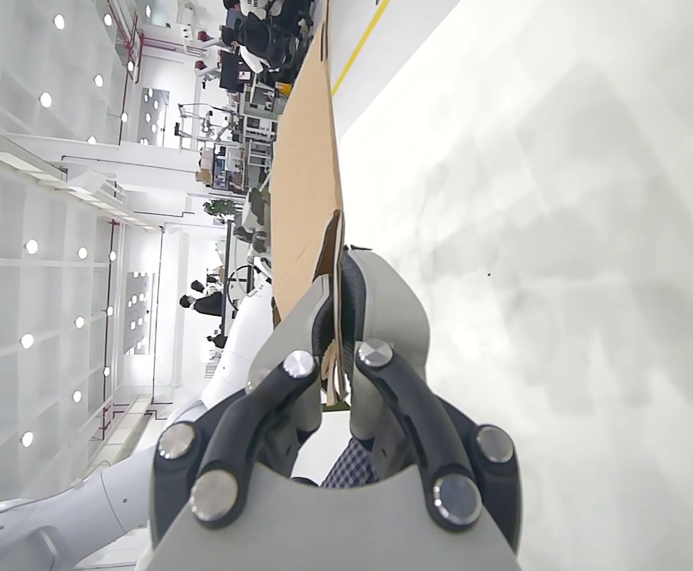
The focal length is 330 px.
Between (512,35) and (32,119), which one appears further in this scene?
(32,119)

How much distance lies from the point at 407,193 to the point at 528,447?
344mm

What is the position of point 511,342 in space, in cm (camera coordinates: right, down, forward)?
(15.2, 5.1, 28.8)

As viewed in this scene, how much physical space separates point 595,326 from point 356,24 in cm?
222.6

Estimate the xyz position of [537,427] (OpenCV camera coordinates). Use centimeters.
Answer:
(16.1, 11.9, 26.2)

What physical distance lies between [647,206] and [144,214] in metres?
6.598

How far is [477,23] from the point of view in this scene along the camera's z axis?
32.1 cm

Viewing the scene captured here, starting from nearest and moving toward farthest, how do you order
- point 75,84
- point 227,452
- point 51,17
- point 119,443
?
point 227,452 < point 51,17 < point 75,84 < point 119,443

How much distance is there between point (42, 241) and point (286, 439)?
585.7 cm

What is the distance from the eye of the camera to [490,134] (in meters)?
0.310

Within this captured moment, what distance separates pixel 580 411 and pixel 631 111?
211 mm

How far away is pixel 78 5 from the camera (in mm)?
3897

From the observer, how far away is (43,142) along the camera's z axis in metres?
3.611

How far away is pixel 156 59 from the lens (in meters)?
4.817

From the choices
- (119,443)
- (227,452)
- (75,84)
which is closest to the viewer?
(227,452)

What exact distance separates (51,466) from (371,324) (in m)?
6.362

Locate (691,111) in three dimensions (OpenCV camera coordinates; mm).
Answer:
(198, -99, 155)

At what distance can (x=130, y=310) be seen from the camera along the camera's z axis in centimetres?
564.2

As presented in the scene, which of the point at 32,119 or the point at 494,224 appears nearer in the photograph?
the point at 494,224

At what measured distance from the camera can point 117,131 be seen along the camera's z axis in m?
4.922

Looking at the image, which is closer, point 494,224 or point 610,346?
point 610,346

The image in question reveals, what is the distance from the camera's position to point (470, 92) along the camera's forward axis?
1.098 feet

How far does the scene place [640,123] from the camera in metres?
0.182
